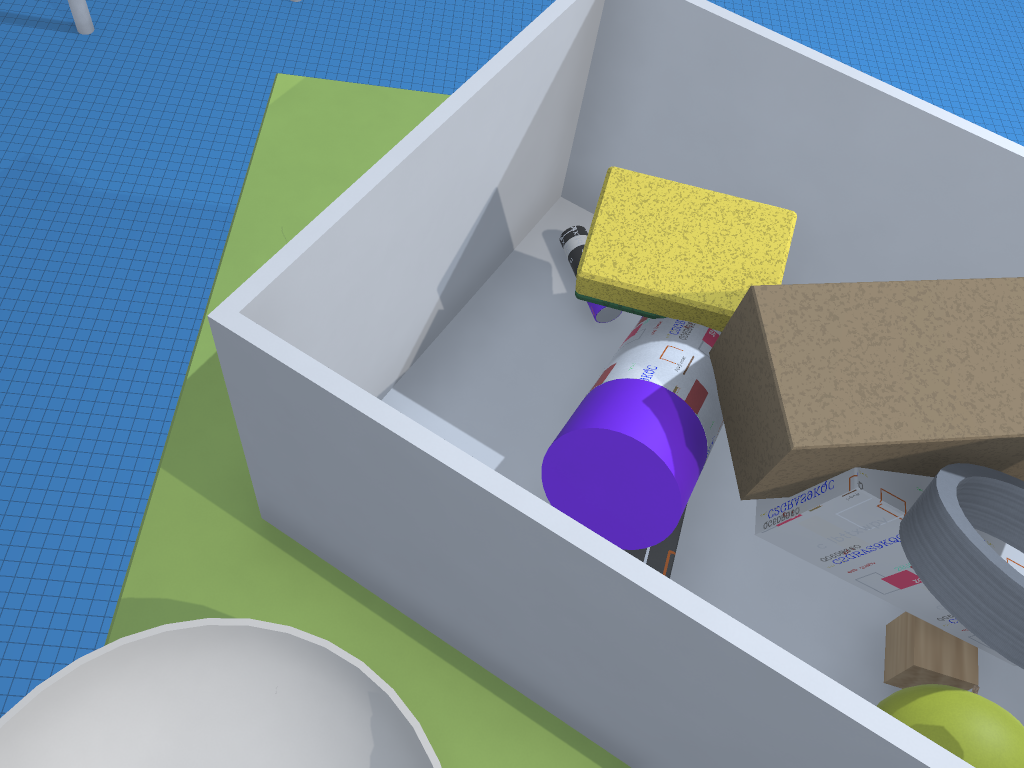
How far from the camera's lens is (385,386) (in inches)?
19.65

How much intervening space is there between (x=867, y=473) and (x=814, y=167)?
20.3 cm

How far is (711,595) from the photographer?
0.46 meters

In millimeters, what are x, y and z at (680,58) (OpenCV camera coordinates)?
(91, -175, 486)

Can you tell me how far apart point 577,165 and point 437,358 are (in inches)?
6.38

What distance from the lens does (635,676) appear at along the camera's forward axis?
33.7 cm

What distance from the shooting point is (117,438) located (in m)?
1.18

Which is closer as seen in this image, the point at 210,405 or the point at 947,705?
the point at 947,705

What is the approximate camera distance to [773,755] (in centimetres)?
31.9

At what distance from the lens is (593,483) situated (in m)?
0.37

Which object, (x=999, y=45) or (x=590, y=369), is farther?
(x=999, y=45)

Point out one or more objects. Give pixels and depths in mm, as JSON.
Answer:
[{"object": "cube", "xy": [927, 655], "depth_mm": 427}]

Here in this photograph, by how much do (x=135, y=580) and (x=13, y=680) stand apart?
2.346 feet

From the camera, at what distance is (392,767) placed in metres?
0.38

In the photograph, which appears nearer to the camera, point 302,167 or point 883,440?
point 883,440

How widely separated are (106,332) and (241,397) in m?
1.02

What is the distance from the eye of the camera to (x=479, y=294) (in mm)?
555

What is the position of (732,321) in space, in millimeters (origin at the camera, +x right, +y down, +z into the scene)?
(93, -26, 379)
